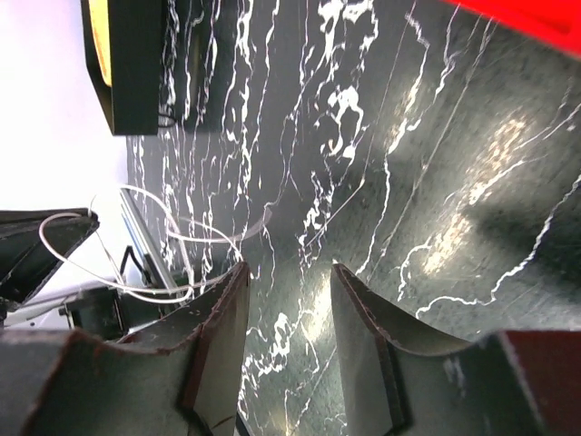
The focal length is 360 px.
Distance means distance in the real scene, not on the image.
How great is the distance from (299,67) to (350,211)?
0.102m

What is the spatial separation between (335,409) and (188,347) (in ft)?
0.790

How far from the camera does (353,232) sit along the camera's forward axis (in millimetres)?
219

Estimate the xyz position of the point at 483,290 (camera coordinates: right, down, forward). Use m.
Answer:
(0.085, 0.031, 0.158)

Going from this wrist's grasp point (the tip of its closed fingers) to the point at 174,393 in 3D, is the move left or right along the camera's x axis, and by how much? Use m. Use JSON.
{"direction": "left", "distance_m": 0.017}

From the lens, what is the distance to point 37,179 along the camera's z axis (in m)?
0.692

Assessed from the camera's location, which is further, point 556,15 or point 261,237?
point 261,237

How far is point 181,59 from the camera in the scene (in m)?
0.394

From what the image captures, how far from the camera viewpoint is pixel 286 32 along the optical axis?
0.238m

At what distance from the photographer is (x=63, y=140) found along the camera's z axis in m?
0.671

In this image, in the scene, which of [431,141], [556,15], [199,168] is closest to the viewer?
[556,15]

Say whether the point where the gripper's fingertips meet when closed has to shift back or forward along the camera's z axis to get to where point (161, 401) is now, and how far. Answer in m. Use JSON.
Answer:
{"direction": "back", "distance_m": 0.093}

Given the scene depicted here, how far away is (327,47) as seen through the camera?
210 mm

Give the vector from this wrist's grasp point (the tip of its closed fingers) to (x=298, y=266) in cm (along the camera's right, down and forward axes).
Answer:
(0.5, 1.5, 12.5)

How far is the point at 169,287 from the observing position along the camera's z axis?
0.583m

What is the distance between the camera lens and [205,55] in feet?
1.119

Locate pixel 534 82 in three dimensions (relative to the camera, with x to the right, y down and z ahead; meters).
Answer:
(0.088, -0.051, 0.129)

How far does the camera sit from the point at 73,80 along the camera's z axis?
61.8 cm

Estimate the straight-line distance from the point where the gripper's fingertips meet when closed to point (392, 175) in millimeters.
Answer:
79

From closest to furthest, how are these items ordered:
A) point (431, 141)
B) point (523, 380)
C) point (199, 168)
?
point (523, 380) → point (431, 141) → point (199, 168)

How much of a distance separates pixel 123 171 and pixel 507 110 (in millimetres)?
771

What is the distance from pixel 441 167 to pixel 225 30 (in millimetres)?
235

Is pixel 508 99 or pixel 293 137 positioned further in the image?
pixel 293 137

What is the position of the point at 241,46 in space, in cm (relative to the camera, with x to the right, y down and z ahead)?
(-4.3, -14.2, 28.8)

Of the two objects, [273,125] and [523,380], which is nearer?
[523,380]

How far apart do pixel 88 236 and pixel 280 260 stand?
151 millimetres

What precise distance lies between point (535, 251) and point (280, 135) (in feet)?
0.590
